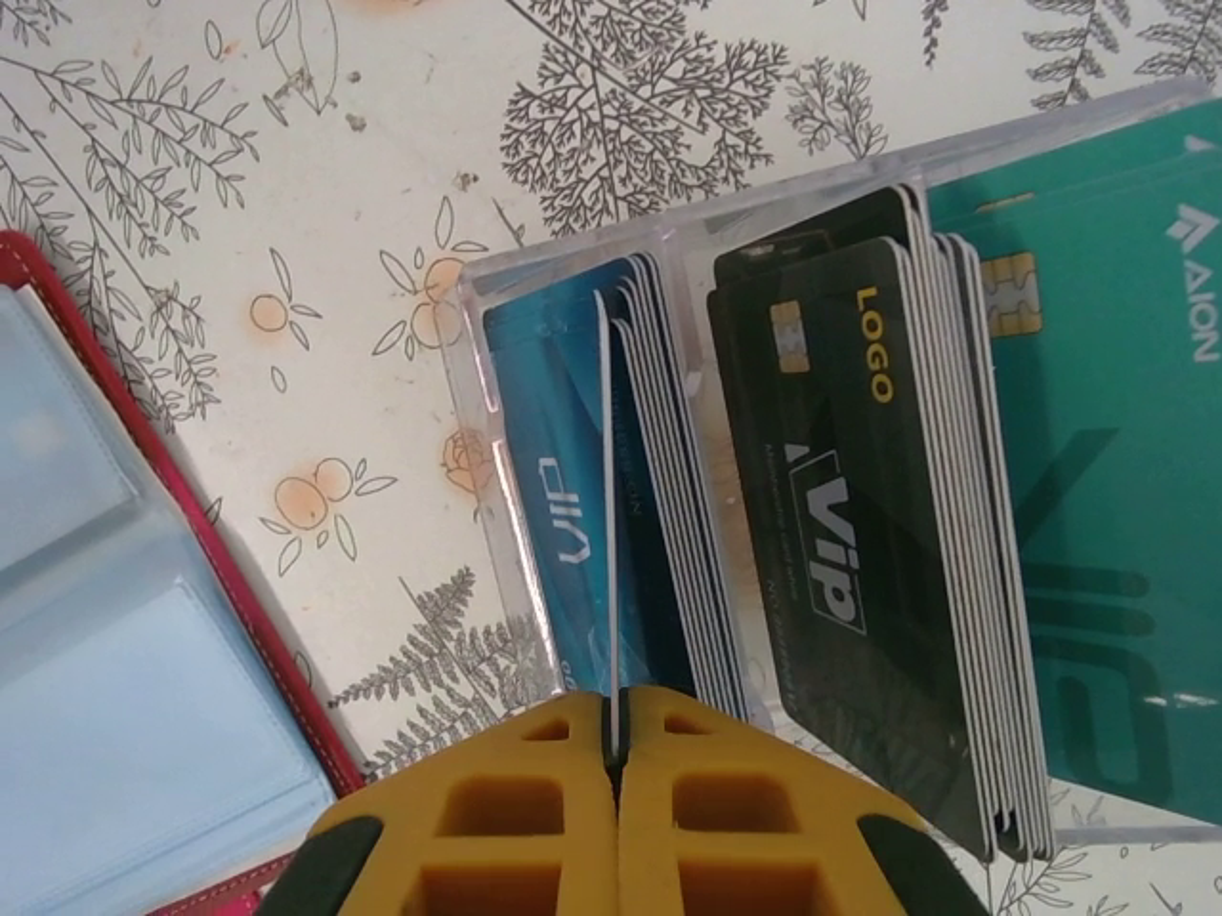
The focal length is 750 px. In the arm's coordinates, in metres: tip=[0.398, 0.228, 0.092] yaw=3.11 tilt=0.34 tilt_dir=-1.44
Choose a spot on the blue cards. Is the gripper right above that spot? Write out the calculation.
Blue cards: at (554, 516)
Where the gripper would land: (627, 643)
Error right in the picture: about -0.015 m
Error up in the picture: about 0.018 m
Picture right, in the arm's axes = (cos(yaw), sin(yaw)) = (cos(3.11), sin(3.11)) = (-1.000, 0.032)
Picture up, in the arm's axes = (-sin(yaw), cos(yaw)) = (-0.032, -1.000)
Move = error right * picture right + error up * picture up = -0.015 * (-1.000, 0.032) + 0.018 * (-0.032, -1.000) = (0.014, -0.018) m
Target = tip + move = (0.398, 0.228) + (0.014, -0.018) = (0.412, 0.210) m
Length of the move = sqrt(0.014^2 + (-0.018)^2) = 0.023 m
Lined up (within 0.02 m)? 0.023 >= 0.02, so no
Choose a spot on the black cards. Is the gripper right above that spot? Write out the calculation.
Black cards: at (842, 573)
Where the gripper would land: (627, 643)
Error right in the picture: about 0.034 m
Error up in the picture: about 0.012 m
Picture right, in the arm's axes = (cos(yaw), sin(yaw)) = (cos(3.11), sin(3.11)) = (-1.000, 0.032)
Picture up, in the arm's axes = (-sin(yaw), cos(yaw)) = (-0.032, -1.000)
Move = error right * picture right + error up * picture up = 0.034 * (-1.000, 0.032) + 0.012 * (-0.032, -1.000) = (-0.034, -0.011) m
Target = tip + move = (0.398, 0.228) + (-0.034, -0.011) = (0.364, 0.217) m
Length of the move = sqrt((-0.034)^2 + (-0.011)^2) = 0.036 m
Lined up (within 0.02 m)? 0.036 >= 0.02, so no
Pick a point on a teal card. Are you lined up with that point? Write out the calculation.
Teal card: at (1117, 476)
Where the gripper would land: (627, 643)
Error right in the picture: about 0.066 m
Error up in the picture: about 0.030 m
Picture right, in the arm's axes = (cos(yaw), sin(yaw)) = (cos(3.11), sin(3.11)) = (-1.000, 0.032)
Picture up, in the arm's axes = (-sin(yaw), cos(yaw)) = (-0.032, -1.000)
Move = error right * picture right + error up * picture up = 0.066 * (-1.000, 0.032) + 0.030 * (-0.032, -1.000) = (-0.067, -0.028) m
Target = tip + move = (0.398, 0.228) + (-0.067, -0.028) = (0.331, 0.200) m
Length of the move = sqrt((-0.067)^2 + (-0.028)^2) = 0.073 m
Lined up (within 0.02 m)? 0.073 >= 0.02, so no
